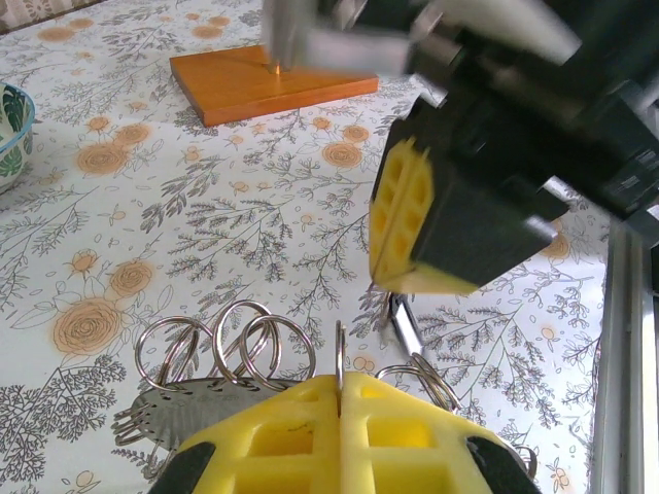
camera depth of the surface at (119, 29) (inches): 20
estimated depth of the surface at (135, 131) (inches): 15
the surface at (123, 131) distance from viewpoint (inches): 15
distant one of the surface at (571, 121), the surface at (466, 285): surface at (466, 285)
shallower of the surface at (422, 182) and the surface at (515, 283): surface at (422, 182)
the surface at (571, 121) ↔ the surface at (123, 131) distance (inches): 16
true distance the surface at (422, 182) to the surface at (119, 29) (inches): 22
